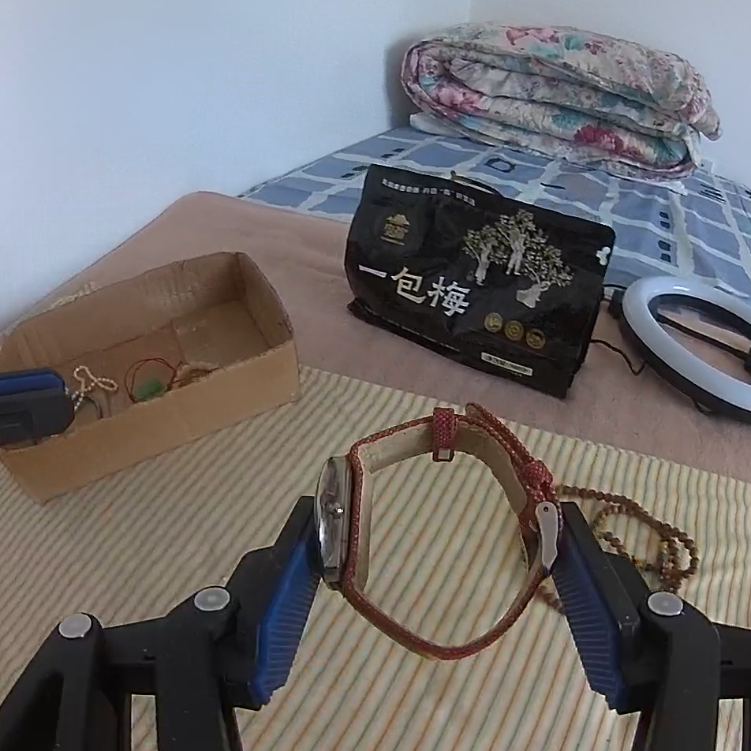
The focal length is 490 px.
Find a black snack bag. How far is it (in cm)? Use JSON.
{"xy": [496, 282], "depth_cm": 40.4}
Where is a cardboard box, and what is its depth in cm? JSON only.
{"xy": [211, 311], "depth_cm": 45.3}
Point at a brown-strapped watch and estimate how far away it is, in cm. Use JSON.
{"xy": [342, 506], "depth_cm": 10.5}
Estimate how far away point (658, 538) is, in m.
0.31
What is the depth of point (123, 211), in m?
0.57
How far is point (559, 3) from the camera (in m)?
1.13
